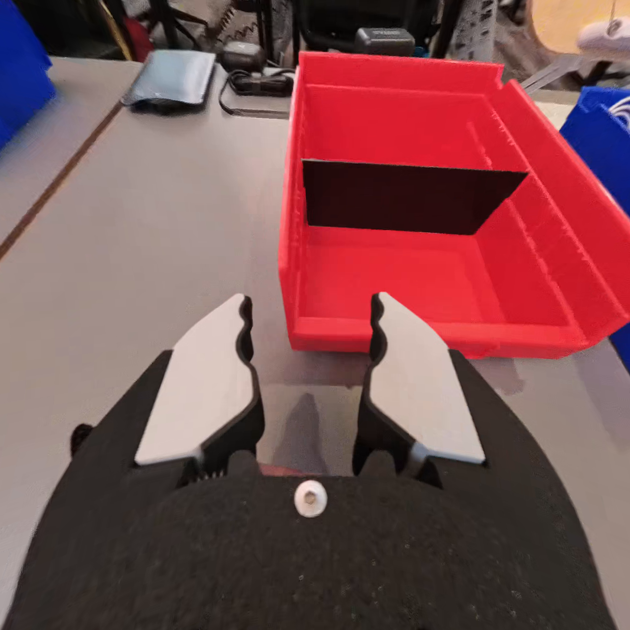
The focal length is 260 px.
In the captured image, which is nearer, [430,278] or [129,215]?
[430,278]

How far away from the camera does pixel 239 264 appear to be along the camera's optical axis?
26.3 cm

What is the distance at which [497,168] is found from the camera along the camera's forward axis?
26.1cm

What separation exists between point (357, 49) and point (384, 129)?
0.482 ft

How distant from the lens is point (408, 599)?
0.126 ft

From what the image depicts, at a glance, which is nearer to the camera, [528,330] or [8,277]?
[528,330]

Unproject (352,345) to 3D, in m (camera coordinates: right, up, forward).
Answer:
(0.026, -0.021, 0.184)

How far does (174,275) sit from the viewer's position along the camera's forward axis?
0.254m

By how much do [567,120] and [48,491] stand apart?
0.543 m

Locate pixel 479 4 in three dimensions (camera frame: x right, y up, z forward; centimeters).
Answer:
(98.2, 185.3, 157.7)

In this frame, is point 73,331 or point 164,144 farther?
point 164,144

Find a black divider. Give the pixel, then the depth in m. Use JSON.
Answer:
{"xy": [402, 198], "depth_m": 0.251}

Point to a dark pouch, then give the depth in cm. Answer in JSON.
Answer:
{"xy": [174, 78], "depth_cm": 41.5}

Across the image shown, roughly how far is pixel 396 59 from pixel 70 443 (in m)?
0.437

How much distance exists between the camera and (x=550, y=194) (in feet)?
0.682

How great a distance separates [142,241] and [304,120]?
0.211 m

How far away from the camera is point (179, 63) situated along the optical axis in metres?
0.443

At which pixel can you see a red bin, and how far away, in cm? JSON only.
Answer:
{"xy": [443, 293], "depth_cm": 25.2}

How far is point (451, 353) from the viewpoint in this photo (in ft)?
0.289

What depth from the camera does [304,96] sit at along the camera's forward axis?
0.288 m
